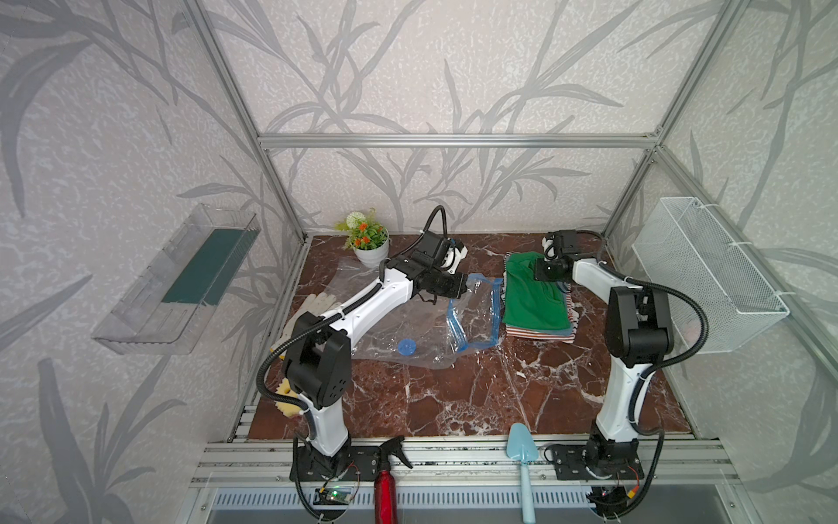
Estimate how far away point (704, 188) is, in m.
0.826
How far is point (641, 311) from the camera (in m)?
0.603
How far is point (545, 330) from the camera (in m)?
0.941
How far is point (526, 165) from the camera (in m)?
1.058
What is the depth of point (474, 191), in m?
1.135
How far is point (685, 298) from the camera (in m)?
0.520
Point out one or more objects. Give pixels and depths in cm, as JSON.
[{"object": "aluminium cage frame", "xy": [691, 468], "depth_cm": 75.3}, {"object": "white pot with plant", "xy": [369, 241], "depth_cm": 101.2}]
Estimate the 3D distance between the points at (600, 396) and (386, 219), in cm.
89.9
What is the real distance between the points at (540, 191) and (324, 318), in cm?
89.7
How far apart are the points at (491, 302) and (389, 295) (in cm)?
46.5
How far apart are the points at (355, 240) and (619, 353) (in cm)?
79.3
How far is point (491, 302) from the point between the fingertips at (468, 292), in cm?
13.6
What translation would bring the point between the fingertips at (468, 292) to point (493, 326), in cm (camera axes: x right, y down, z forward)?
8.5, 11.0, 9.4
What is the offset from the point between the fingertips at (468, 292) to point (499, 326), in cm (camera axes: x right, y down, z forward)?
10.0, 10.9, 8.3
